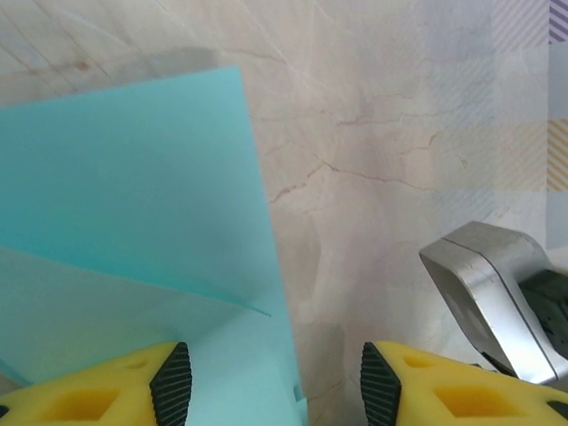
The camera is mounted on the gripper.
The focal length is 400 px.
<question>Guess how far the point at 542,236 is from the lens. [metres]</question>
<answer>0.443 metres.</answer>
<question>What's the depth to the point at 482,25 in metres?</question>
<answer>0.259 metres.</answer>
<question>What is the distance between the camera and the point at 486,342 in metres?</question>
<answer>0.122 metres.</answer>
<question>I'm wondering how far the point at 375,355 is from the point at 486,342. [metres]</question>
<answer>0.058 metres.</answer>
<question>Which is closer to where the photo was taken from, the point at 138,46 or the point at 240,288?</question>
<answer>The point at 138,46.</answer>
